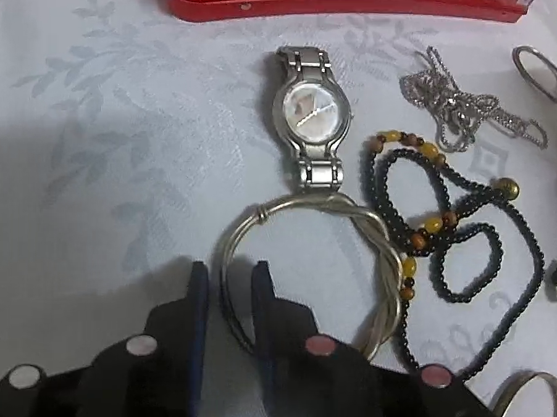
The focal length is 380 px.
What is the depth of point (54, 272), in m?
0.12
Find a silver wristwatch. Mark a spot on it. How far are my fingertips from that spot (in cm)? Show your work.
Where the fingertips would meet: at (226, 282), depth ≈ 13.1 cm
Silver wristwatch: at (312, 116), depth ≈ 13.9 cm
Ahead = object depth - fingertip depth = 13.9 - 13.1 = 0.8 cm
Right of the fingertips ≈ 3.3 cm
Down from the fingertips ≈ -6.0 cm
Total distance = √(ahead² + right² + down²) = √(0.8² + 3.3² + (-6.0)²) = 6.9 cm
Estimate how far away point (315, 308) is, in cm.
12.2
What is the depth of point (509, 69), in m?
0.17
